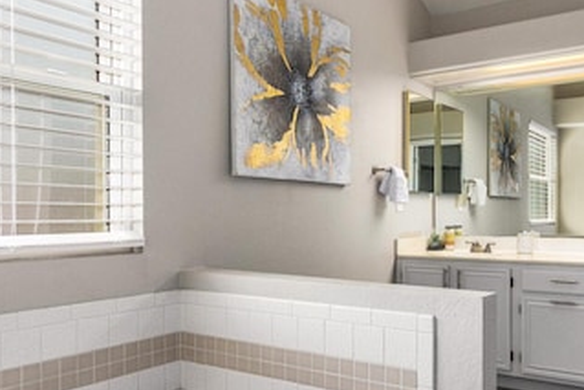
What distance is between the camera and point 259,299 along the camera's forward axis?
6.75 feet

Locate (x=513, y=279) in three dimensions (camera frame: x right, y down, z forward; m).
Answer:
(1.30, 0.49, 3.24)

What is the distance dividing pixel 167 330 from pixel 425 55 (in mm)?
2540

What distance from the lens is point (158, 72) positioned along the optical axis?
89.4 inches

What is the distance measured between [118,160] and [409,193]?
81.8 inches

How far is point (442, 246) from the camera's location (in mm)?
3928

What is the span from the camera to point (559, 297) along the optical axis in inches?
121

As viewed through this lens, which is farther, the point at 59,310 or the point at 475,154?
the point at 475,154

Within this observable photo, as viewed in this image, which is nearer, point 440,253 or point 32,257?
point 32,257

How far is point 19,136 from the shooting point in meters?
1.96

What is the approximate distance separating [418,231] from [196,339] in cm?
208

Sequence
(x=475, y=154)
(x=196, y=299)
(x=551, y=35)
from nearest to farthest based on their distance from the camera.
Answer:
(x=196, y=299)
(x=551, y=35)
(x=475, y=154)

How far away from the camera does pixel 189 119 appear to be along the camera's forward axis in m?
2.38

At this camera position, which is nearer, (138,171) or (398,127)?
(138,171)

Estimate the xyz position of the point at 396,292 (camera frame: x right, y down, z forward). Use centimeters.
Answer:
(32, 29, 173)

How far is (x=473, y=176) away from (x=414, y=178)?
452 millimetres

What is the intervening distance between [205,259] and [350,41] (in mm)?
1578

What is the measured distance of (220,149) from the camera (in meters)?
2.51

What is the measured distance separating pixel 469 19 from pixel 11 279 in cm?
327

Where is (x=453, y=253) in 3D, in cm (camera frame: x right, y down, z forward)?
(107, 39, 372)

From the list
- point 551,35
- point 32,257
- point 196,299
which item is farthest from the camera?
point 551,35

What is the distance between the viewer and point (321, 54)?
10.00 feet

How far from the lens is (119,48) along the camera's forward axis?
2.22 m
